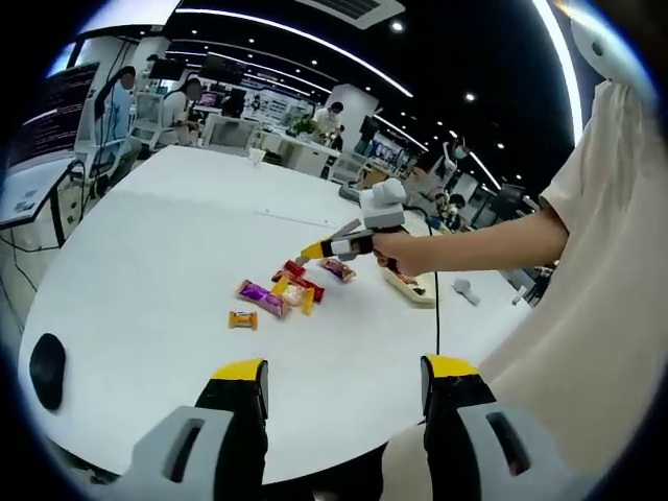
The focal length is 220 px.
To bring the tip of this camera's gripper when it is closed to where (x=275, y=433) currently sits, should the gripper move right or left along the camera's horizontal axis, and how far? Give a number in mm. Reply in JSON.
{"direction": "left", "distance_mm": 70}

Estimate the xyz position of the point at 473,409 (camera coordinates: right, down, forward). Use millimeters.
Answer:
(46, 53, 53)

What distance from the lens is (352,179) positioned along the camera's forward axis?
10.296 feet

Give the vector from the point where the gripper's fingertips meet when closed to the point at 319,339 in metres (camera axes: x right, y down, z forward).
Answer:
(-0.030, 0.076, 0.198)

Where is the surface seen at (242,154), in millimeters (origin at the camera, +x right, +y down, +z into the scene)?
(-922, -953, 1763)

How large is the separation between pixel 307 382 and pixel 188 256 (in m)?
0.290

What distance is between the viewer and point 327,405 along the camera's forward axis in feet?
0.770

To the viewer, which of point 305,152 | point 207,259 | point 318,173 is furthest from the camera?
point 318,173

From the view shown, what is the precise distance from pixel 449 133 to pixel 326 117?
330.0 cm

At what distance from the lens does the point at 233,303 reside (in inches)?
11.86

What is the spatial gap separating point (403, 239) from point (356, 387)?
0.232 m

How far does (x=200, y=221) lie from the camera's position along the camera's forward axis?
1.367 feet

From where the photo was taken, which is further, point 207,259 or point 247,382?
point 207,259

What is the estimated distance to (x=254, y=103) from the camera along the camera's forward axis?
4619mm

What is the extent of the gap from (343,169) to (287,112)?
145.38 inches

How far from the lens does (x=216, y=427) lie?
4.7 cm

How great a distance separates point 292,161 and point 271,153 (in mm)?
816

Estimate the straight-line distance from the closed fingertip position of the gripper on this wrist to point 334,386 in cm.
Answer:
18.7

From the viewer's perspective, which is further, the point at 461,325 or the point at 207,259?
the point at 461,325

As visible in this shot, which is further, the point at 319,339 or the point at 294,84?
the point at 294,84

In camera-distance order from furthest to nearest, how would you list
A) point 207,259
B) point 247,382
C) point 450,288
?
point 450,288 → point 207,259 → point 247,382

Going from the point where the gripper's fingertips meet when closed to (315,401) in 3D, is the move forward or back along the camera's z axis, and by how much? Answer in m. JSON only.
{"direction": "forward", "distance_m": 0.110}

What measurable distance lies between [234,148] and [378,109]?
16.262 ft

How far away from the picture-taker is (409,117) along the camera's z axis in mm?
4879

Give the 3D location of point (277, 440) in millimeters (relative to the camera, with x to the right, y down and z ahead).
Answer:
(-70, 199, 170)

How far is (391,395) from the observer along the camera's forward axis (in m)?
0.283

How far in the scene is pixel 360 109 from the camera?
4.885 m
